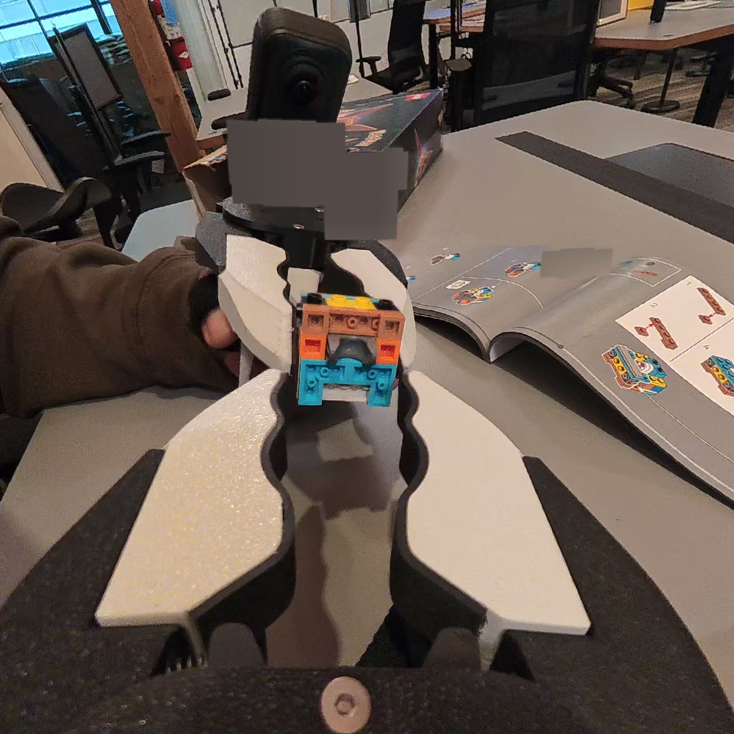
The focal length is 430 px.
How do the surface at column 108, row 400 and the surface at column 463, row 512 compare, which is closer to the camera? The surface at column 463, row 512.
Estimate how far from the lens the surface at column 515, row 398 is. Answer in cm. ~27.1 centimeters.
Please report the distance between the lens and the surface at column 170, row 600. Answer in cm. ~6.0 centimeters.
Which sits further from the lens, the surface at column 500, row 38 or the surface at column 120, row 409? The surface at column 500, row 38.
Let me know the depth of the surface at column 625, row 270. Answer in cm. ~30.4 centimeters.
